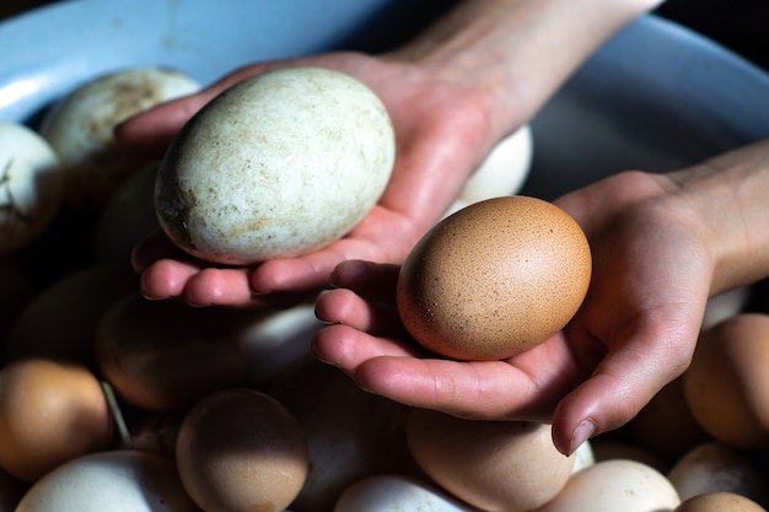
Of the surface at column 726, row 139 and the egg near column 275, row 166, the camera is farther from the surface at column 726, row 139.
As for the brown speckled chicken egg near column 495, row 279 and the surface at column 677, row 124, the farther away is the surface at column 677, row 124.
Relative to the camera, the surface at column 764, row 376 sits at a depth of 44.2 centimetres.
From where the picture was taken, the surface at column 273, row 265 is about 42.9 centimetres away.
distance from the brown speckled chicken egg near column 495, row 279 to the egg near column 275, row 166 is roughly 8.1 centimetres
